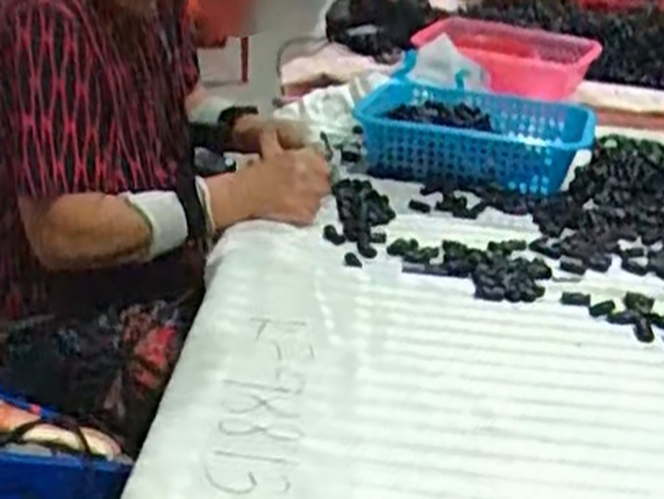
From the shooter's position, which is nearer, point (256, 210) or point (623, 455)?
point (623, 455)

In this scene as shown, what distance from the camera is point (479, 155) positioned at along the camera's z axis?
117.8 cm

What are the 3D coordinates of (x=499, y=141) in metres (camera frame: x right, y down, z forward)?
(0.209, -0.134, 1.154)

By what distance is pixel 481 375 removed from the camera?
751mm

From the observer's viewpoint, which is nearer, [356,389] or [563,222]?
[356,389]

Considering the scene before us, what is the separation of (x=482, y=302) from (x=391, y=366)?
0.158 metres

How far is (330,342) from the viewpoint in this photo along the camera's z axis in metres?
0.776

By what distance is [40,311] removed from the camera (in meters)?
1.054

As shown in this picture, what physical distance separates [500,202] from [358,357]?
43.0cm

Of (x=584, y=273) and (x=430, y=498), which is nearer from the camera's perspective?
(x=430, y=498)

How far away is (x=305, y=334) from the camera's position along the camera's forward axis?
0.781 meters

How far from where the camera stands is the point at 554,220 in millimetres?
1083

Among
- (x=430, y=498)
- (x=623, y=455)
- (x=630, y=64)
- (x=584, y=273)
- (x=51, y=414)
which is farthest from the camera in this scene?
(x=630, y=64)

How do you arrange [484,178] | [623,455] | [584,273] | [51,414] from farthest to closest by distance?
[484,178], [51,414], [584,273], [623,455]

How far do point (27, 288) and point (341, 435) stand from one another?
1.684 ft

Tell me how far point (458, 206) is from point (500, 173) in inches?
3.56

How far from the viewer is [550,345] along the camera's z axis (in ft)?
2.654

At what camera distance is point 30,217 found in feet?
3.113

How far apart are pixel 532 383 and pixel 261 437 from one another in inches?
9.12

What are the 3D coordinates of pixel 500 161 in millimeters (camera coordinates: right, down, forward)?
(212, -110, 1157)

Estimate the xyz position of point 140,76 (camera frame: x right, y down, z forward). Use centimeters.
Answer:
(-23.4, -21.1, 113.4)

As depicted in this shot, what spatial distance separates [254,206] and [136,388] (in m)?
0.246

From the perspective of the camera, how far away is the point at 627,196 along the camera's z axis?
1148mm
